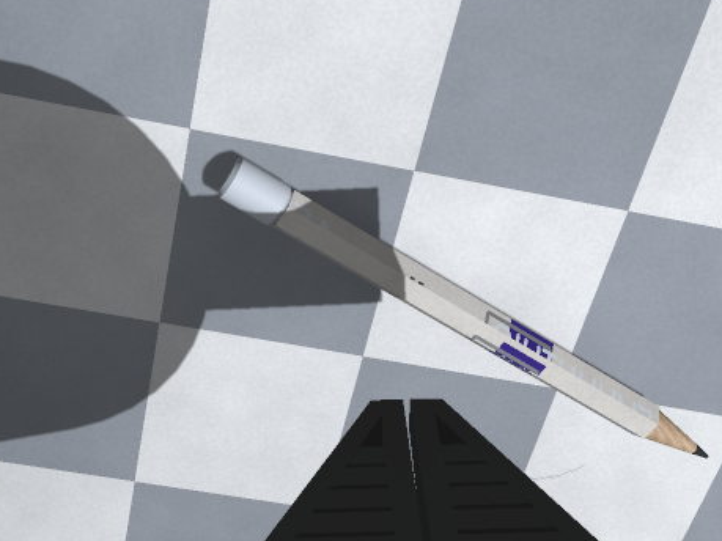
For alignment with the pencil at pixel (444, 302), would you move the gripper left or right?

right

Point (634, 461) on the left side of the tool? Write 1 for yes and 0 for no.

0

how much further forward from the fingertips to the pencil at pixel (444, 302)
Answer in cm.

5.0 centimeters

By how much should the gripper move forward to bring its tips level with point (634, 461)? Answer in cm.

5.7 centimeters

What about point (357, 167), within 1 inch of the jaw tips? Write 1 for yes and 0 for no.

0

